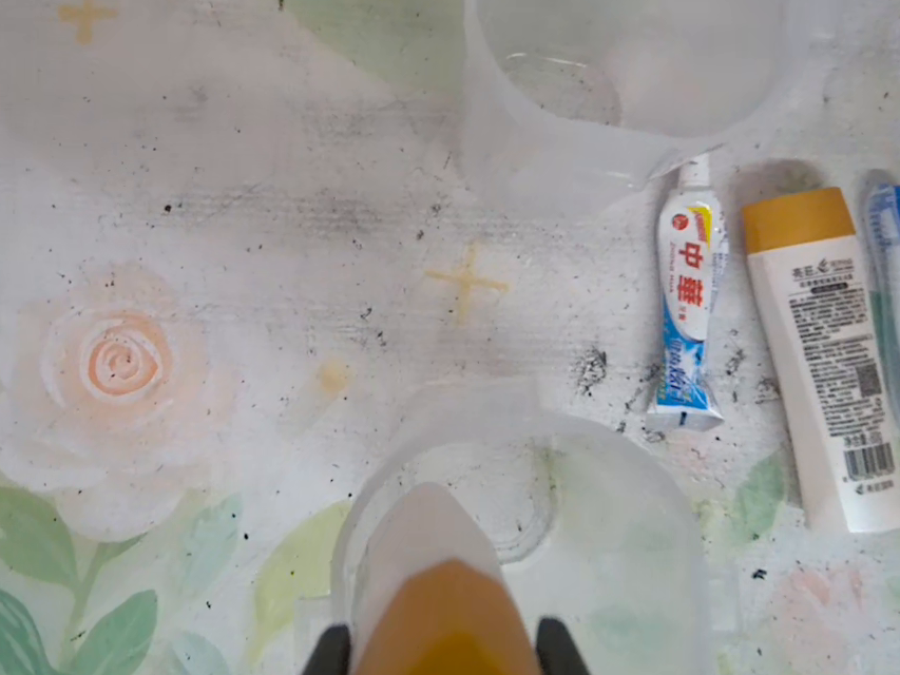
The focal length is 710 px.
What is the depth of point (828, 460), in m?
0.254
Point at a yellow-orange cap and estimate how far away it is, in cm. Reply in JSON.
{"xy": [799, 217], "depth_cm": 26.6}
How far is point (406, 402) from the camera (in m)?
0.277
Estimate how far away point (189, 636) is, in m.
0.267
